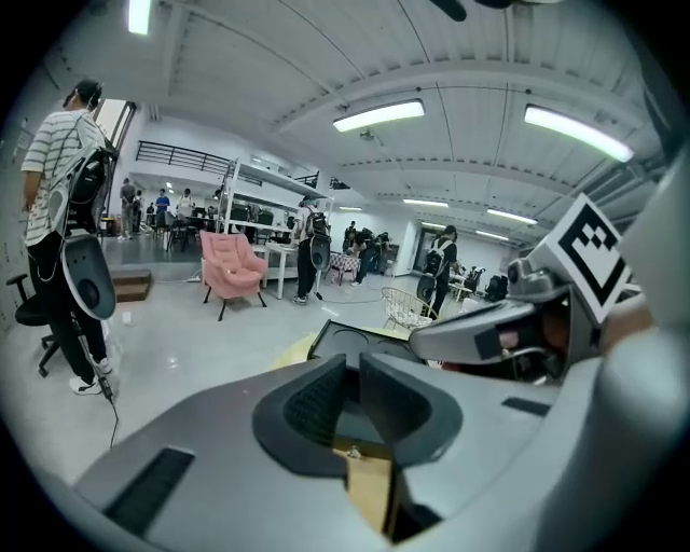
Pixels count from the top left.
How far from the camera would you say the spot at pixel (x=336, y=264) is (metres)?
3.665 m from the camera.
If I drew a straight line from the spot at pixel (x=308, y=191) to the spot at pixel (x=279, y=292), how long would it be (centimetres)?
Around 203.1 cm, point to point.
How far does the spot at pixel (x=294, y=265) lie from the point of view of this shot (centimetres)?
Looks like 355.7 cm.
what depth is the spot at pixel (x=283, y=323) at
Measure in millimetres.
About 1704 mm from the camera.
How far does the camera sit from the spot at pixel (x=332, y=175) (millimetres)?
That's 3579 mm.
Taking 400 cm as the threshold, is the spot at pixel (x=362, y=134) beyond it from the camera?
no
